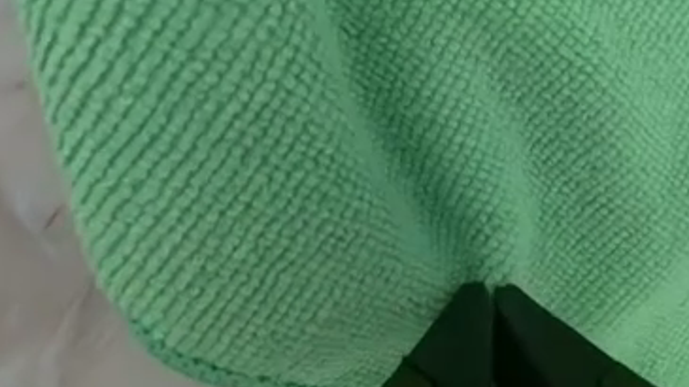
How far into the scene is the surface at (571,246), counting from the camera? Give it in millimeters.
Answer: I'd estimate 115mm.
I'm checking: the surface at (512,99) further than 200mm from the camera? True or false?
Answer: False
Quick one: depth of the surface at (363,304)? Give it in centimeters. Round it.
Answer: The depth is 11cm.
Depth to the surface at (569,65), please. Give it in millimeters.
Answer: 104mm from the camera.
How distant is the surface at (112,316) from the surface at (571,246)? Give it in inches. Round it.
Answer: It comes to 3in.
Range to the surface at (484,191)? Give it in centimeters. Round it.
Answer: I'd say 11cm.
